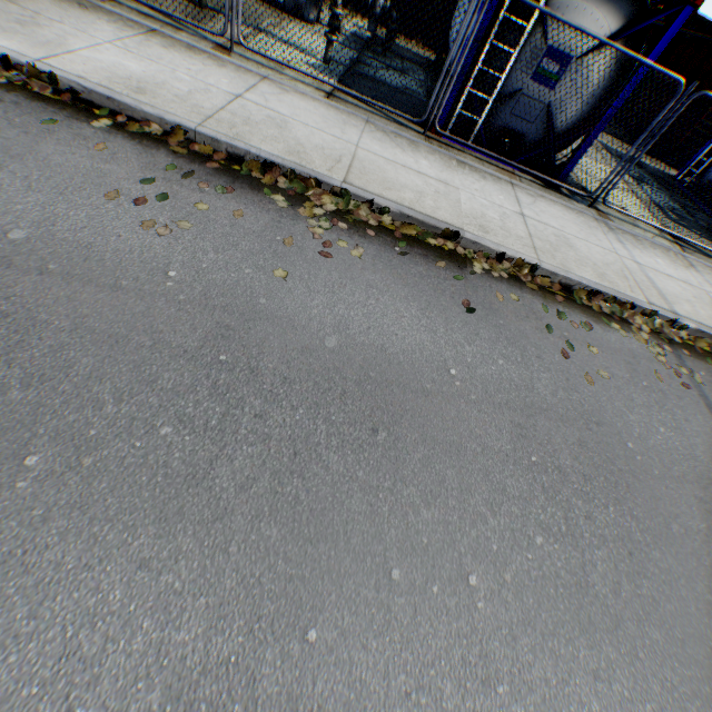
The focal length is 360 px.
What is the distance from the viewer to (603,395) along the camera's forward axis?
390 centimetres

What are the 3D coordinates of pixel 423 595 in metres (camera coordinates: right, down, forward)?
(0.40, 1.43, 2.12)

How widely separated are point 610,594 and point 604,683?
0.55 metres

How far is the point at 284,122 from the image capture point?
5.22m

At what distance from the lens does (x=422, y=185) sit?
539 cm

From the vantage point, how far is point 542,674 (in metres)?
2.06

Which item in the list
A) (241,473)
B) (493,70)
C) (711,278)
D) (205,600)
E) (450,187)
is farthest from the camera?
(711,278)

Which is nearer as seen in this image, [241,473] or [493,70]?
[241,473]

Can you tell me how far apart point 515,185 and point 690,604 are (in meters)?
6.60

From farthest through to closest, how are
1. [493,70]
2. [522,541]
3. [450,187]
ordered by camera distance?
[493,70] > [450,187] > [522,541]

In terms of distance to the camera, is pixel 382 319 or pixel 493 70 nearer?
pixel 382 319

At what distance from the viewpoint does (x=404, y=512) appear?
7.88 ft

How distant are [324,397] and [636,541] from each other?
9.03 feet

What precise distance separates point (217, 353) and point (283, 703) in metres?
2.08

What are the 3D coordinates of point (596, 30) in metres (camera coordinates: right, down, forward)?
(3.92, -5.30, 5.80)

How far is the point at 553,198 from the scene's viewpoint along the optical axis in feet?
23.0

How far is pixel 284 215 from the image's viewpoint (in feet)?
13.5

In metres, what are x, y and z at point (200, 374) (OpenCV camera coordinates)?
(-1.12, 0.13, 2.56)

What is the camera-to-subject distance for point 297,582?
1.97 meters

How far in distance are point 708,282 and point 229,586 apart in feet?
30.5

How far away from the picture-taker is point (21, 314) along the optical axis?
2420mm

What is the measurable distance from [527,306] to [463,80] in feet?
16.3

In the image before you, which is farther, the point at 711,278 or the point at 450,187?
the point at 711,278
